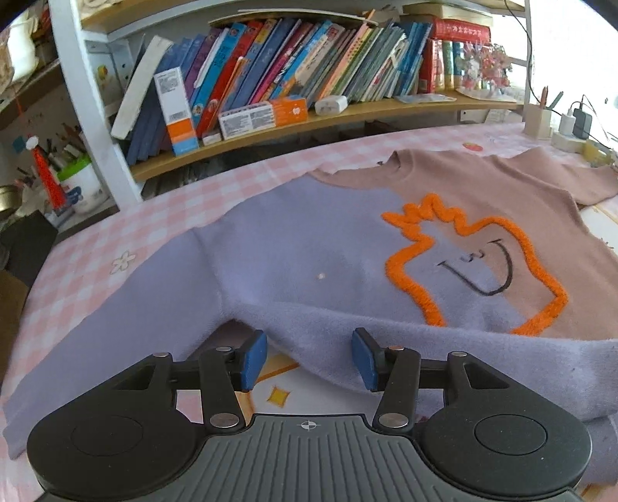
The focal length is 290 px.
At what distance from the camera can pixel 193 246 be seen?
251 mm

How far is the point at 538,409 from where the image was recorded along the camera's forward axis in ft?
0.17

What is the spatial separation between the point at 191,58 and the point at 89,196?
0.30 m

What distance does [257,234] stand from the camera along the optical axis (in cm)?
25.5

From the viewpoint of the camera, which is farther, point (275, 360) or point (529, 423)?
point (275, 360)

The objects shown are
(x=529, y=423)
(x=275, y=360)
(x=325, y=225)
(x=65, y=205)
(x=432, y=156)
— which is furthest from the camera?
(x=65, y=205)

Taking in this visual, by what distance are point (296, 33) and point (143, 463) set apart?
0.55 m

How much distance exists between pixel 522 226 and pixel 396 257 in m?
0.15

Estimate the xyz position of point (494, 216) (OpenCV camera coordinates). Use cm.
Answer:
(18.1, -4.9, 23.9)

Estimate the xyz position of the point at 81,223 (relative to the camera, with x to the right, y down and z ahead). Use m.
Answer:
(-0.424, -0.080, 0.408)

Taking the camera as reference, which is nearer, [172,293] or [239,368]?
[239,368]

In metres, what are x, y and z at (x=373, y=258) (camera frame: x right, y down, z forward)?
(0.050, -0.006, 0.222)

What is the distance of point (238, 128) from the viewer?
410 mm

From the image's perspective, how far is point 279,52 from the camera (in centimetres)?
39.4

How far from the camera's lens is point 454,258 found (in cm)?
21.1

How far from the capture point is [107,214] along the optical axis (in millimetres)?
418

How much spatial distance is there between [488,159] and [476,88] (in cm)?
34.6

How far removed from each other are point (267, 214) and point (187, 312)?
5.15 inches

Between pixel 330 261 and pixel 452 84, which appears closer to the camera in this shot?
pixel 330 261

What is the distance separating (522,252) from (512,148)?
322 millimetres

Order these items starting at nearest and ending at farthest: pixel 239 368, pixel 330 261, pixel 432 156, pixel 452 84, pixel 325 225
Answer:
pixel 239 368
pixel 330 261
pixel 325 225
pixel 432 156
pixel 452 84

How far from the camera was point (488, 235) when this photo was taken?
225mm

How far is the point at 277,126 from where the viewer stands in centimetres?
42.8
